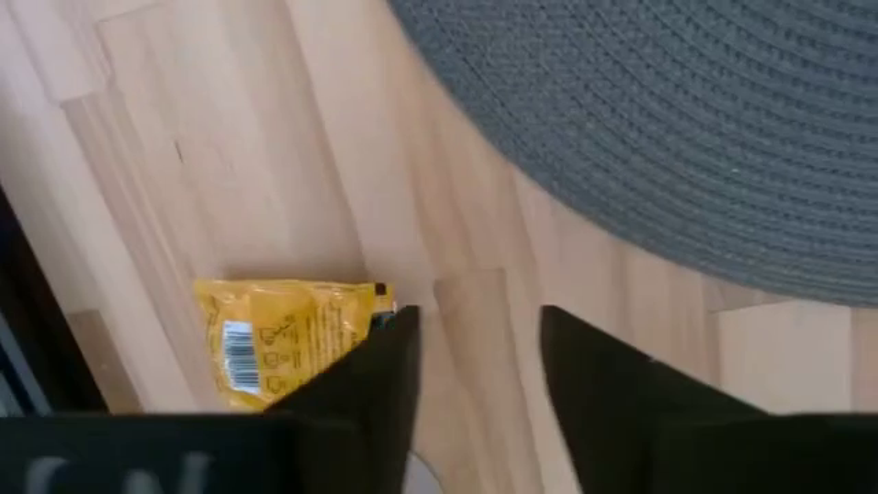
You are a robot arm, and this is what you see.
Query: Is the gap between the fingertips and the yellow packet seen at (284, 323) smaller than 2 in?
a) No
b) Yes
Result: a) No
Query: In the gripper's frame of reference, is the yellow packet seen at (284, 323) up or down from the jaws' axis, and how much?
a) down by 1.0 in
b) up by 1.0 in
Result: a) down by 1.0 in
